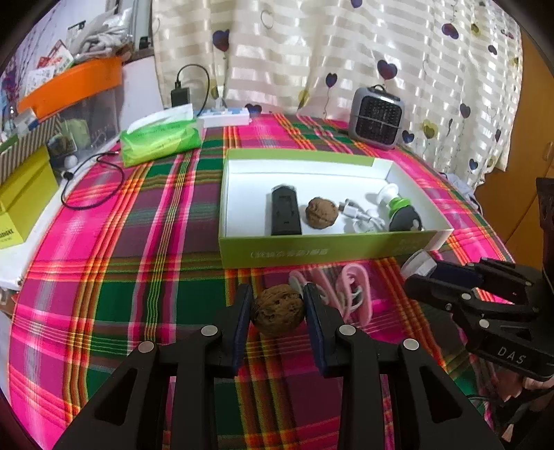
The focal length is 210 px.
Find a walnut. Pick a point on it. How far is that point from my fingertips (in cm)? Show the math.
Where the fingertips would meet: pixel (276, 290), depth ≈ 13.1 cm
Walnut: pixel (278, 309), depth ≈ 10.1 cm
Forward = object depth − fingertip depth = 10.1 − 13.1 = -3.0 cm
Right of the fingertips ≈ 0.1 cm
Down from the fingertips ≈ 0.2 cm
Distance = √(forward² + right² + down²) = √((-3.0)² + 0.1² + 0.2²) = 3.0 cm
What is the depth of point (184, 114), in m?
0.29
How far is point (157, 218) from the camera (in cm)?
19.5
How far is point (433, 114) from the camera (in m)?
0.51
